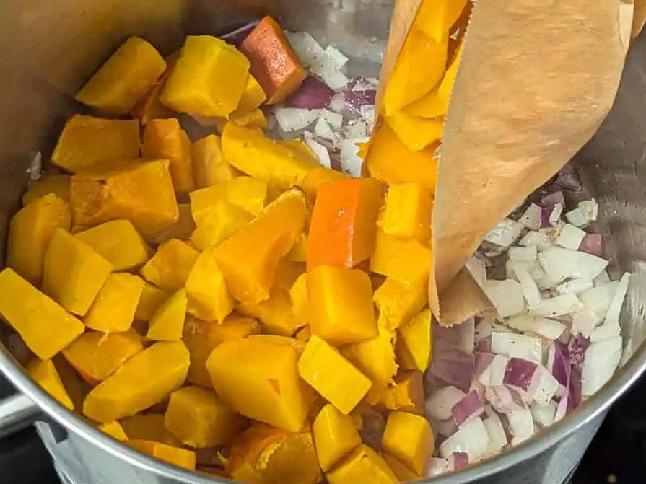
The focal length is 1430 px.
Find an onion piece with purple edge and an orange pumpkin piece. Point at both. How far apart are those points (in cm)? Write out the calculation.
Onion piece with purple edge: at (467, 441), depth ≈ 41.8 cm
Orange pumpkin piece: at (343, 222), depth ≈ 42.4 cm
Difference across the image ≈ 7.3 cm
Depth difference = 42.4 − 41.8 = 0.6 cm
Distance = √(difference across the image² + depth difference²) = √(7.3² + 0.6²) = 7.3 cm
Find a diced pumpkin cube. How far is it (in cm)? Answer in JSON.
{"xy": [262, 249], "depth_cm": 41.9}
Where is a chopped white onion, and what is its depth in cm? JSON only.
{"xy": [600, 363], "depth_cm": 43.2}
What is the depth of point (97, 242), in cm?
42.7
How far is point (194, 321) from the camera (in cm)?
42.4
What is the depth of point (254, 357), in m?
0.402
